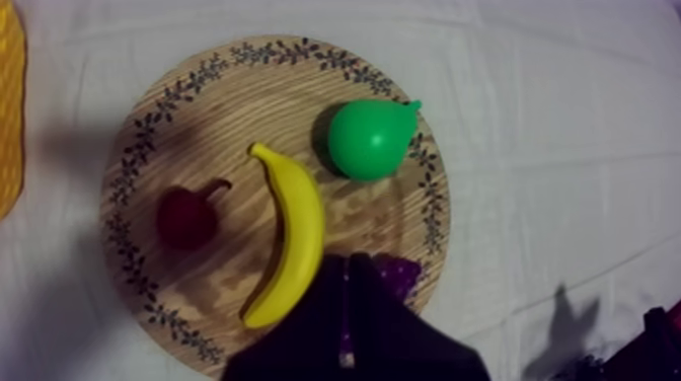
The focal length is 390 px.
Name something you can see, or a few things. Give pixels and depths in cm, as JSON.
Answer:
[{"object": "grapes", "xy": [402, 271], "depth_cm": 34.4}, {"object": "banana", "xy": [288, 238], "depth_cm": 32.4}]

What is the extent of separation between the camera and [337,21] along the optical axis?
0.369 m

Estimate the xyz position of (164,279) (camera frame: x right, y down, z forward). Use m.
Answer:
(-0.151, 0.074, 0.309)

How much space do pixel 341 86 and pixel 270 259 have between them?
172 millimetres

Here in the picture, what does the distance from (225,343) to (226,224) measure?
10.8 cm

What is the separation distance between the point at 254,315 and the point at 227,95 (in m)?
0.190

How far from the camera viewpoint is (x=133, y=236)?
0.299m

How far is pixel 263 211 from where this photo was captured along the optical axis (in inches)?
13.49

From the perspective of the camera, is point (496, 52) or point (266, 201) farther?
point (496, 52)

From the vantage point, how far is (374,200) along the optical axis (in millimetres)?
373

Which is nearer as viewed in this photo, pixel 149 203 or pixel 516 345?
pixel 149 203

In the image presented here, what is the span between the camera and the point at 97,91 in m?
0.297

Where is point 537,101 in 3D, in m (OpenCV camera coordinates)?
(0.259, -0.120, 0.458)

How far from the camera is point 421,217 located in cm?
38.1

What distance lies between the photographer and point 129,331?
0.299m

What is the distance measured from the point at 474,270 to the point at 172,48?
15.10 inches

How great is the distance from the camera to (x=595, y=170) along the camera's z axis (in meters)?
0.492
